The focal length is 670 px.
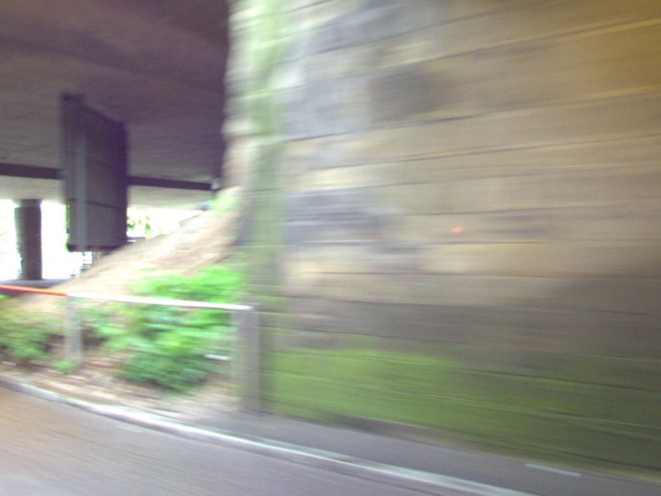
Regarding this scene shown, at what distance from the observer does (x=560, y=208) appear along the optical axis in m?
4.56

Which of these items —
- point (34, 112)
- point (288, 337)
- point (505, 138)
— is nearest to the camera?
point (505, 138)

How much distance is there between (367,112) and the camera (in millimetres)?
5269

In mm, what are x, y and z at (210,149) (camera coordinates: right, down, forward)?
(-3394, -2714, 18613)

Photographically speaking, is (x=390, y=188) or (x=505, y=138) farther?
(x=390, y=188)

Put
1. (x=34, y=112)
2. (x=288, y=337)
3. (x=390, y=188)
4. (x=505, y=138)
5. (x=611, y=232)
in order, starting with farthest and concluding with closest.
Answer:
(x=34, y=112) > (x=288, y=337) > (x=390, y=188) > (x=505, y=138) > (x=611, y=232)

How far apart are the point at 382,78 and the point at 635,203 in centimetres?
190

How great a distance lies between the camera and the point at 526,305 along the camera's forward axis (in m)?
4.70

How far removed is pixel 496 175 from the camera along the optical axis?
479 centimetres

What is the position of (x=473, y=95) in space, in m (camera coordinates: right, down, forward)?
(0.96, -1.03, 4.90)

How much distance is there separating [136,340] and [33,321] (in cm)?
321

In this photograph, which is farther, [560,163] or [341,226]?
[341,226]

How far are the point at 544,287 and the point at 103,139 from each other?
11268mm

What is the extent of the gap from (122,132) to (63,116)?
3182 mm

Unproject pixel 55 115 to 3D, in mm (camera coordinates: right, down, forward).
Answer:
(-5852, -2760, 13491)

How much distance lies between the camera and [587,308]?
176 inches

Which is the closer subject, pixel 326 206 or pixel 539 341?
pixel 539 341

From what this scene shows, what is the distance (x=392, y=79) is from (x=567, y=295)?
1.94m

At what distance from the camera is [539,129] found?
464cm

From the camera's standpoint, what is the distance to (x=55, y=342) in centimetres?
768

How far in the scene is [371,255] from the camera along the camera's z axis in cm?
521

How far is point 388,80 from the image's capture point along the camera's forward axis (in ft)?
17.1

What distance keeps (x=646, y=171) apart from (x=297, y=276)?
8.22 ft
